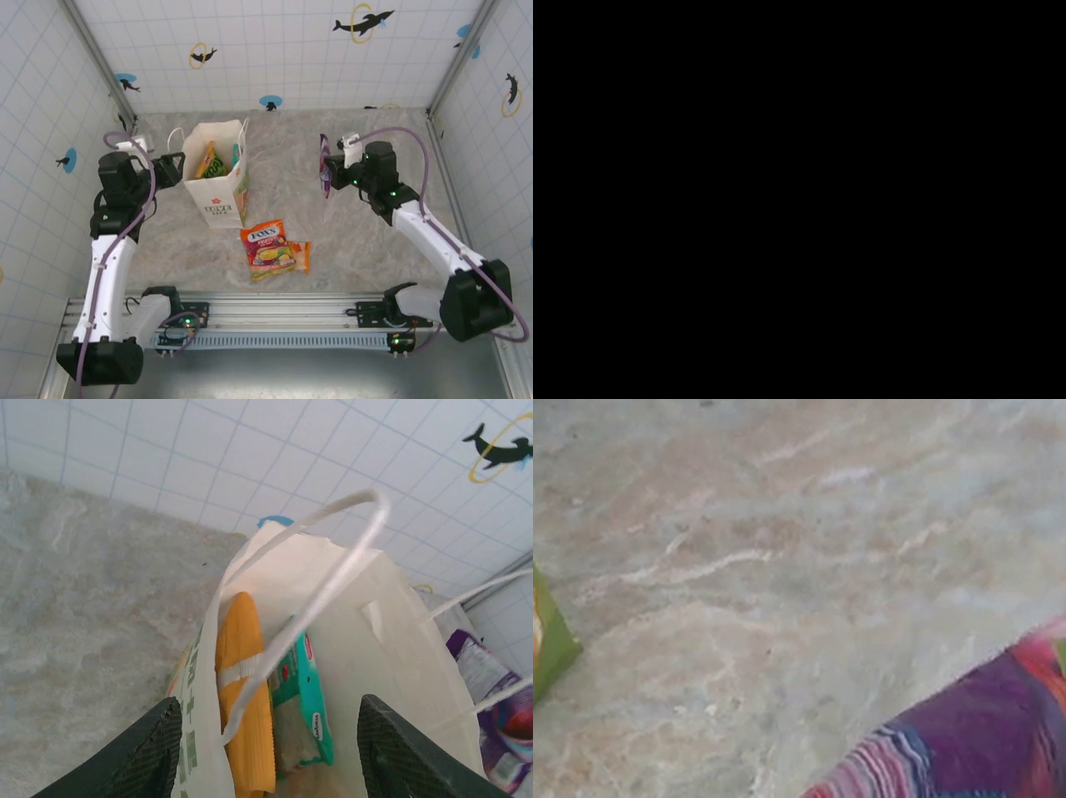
Question: hey which is further back, the surface at (564, 485) or the surface at (889, 705)
Answer: The surface at (564, 485)

Question: At what distance from the camera does the surface at (895, 571) appear?
Answer: About 41.5 cm

Question: nearer the camera? the surface at (1047, 478) or the surface at (805, 420)
Answer: The surface at (1047, 478)

Question: Let me know the depth of the surface at (538, 731).
Answer: About 38.2 cm

